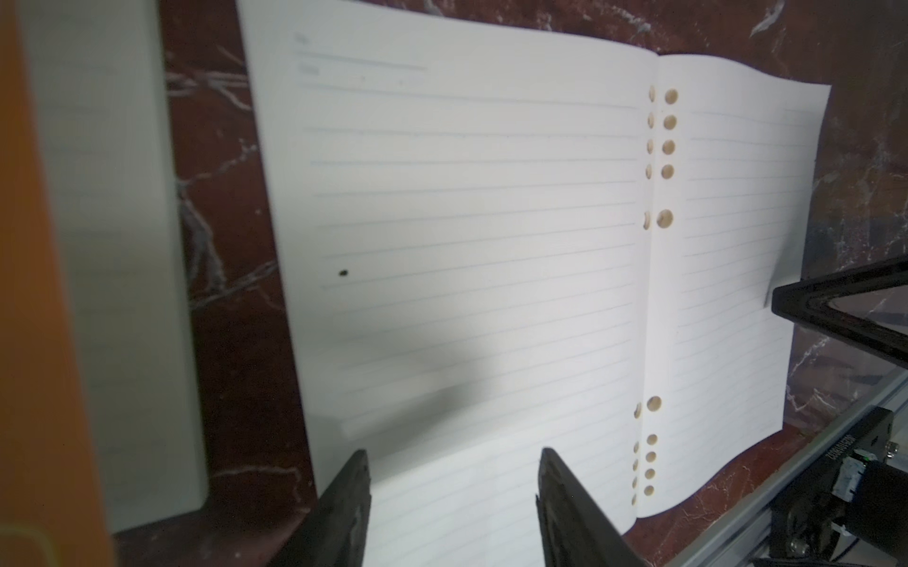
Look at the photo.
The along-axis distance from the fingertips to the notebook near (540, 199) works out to 5.8 cm.
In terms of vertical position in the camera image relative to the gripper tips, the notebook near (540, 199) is further up.
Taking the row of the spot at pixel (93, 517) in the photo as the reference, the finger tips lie above it.
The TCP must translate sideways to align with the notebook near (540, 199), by 3.3 cm right.
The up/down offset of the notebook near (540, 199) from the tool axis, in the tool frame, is 6.0 cm up.
